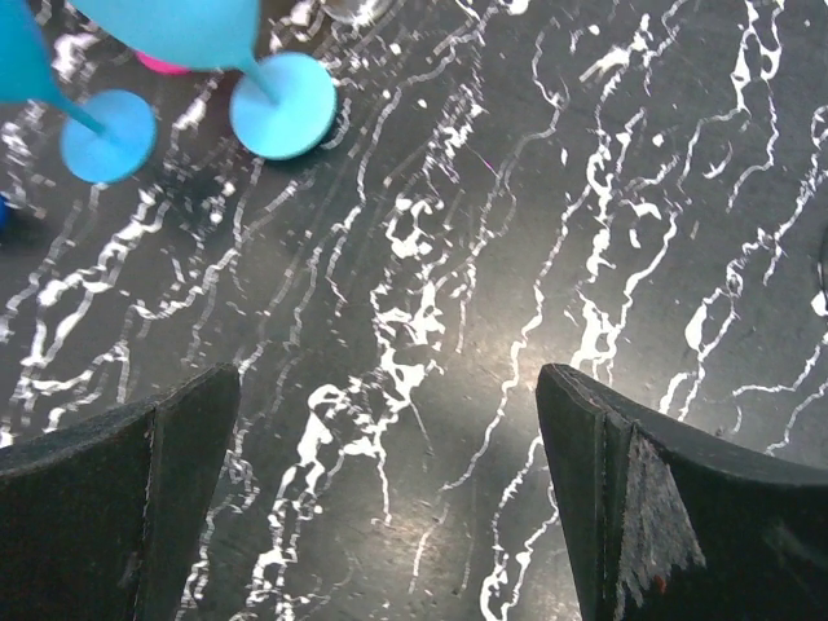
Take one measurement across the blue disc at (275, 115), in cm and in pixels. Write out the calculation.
Actual size: about 7.7 cm
Edges: (245, 146), (324, 67)
Apparent size = sqrt((324 - 245)^2 + (146 - 67)^2) = 112 px
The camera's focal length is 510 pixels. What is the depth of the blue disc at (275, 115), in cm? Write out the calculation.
Depth = focal length * actual size / apparent size = 510 * 7.7 / 112 = 35.1 cm
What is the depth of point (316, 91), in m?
0.346
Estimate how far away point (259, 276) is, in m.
0.339
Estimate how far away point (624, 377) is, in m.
0.297
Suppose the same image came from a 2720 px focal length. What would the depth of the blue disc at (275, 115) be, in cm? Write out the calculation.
Depth = focal length * actual size / apparent size = 2720 * 7.7 / 112 = 187.0 cm
